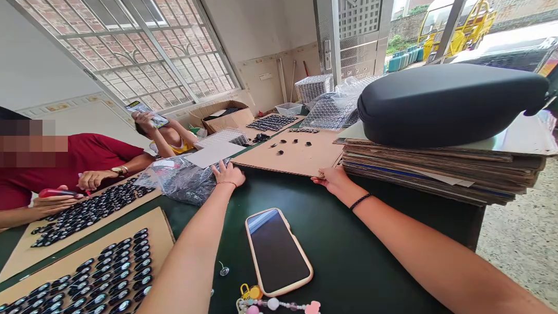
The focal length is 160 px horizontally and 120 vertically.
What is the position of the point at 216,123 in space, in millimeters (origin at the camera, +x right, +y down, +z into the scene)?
(-642, -452, 1702)

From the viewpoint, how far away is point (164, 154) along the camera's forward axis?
73.1 cm

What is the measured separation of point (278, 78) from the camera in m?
2.636

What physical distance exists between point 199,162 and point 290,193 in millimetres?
340

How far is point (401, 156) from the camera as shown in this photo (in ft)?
1.003

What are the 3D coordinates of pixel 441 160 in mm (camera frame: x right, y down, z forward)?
(262, 9, 263)

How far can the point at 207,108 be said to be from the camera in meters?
1.956

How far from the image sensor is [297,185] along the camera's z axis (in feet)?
1.409

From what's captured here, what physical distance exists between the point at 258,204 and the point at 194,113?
1.986 meters

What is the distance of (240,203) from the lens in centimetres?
41.1

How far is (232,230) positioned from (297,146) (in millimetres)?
387

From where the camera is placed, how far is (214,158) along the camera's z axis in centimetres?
54.3

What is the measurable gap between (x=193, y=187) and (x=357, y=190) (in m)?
0.402

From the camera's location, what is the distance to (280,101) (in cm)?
285.3

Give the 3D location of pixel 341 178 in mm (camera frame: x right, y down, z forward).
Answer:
(124, 58, 318)

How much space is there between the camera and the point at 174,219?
0.400 metres
